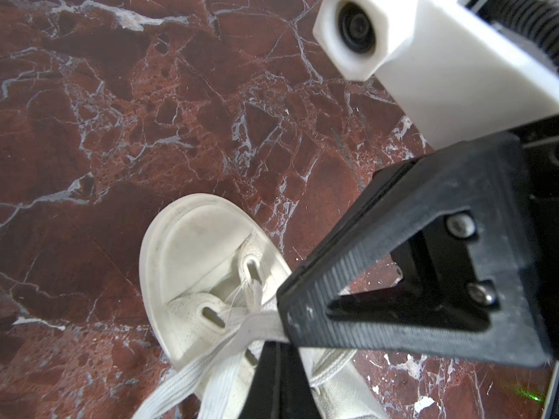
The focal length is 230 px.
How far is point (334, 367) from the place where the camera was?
13.3cm

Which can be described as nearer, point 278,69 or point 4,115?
point 4,115

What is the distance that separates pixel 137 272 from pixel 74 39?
0.192 meters

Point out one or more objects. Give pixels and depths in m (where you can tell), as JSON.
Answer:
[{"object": "shoe", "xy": [196, 246], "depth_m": 0.147}, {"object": "flat lace", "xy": [237, 337]}]

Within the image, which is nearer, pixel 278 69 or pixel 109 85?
pixel 109 85

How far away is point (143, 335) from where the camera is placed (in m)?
0.170

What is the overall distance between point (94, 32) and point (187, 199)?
0.178 m

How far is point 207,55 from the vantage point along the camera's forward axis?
243mm

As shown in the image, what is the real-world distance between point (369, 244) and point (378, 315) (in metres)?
0.027

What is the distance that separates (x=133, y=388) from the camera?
0.530 ft

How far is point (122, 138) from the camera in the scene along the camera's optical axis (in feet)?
0.641

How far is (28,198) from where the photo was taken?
165 millimetres

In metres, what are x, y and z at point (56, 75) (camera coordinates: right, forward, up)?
(-0.178, 0.189, 0.100)

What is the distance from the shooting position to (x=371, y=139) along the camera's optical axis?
30.0 centimetres

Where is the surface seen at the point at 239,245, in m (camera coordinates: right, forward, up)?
(-0.027, 0.158, -0.023)

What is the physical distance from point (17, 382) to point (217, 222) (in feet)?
0.487

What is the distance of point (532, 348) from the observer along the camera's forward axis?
71mm

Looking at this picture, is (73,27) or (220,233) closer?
(220,233)
